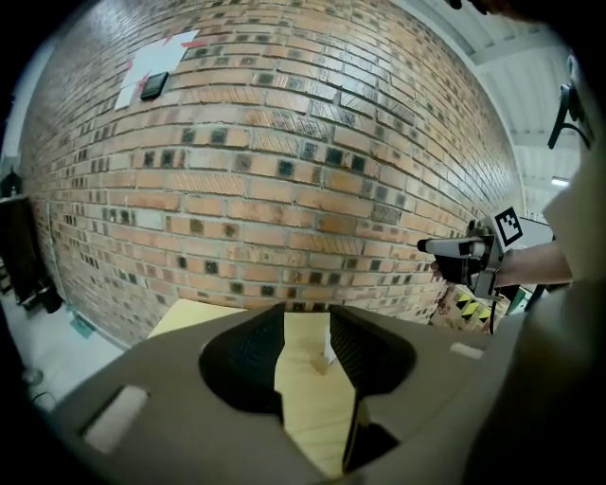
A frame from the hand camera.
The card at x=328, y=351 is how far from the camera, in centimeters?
32.4 cm.
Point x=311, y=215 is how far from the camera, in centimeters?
38.9 cm.
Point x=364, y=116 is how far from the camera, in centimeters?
32.5 cm.
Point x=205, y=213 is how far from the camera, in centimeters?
33.7 cm.
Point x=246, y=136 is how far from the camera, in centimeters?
29.9 cm.
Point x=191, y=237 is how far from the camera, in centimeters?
34.6 cm.
